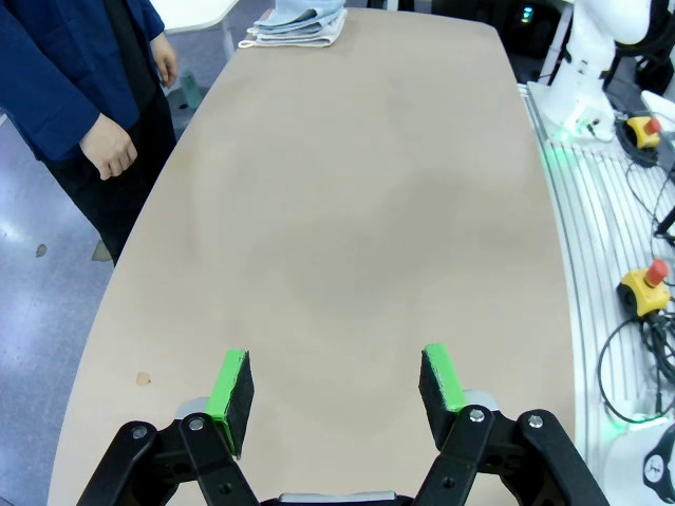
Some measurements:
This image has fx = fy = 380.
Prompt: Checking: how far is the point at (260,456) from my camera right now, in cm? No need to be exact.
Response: 34 centimetres.

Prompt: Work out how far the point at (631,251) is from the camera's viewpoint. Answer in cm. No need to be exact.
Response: 62 centimetres.

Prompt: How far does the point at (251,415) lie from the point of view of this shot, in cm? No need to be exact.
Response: 37 centimetres.

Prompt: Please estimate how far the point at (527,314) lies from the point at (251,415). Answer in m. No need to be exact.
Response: 0.34 metres.

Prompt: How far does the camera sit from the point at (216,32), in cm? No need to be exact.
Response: 258 centimetres.

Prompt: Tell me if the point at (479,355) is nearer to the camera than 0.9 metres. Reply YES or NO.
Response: YES.

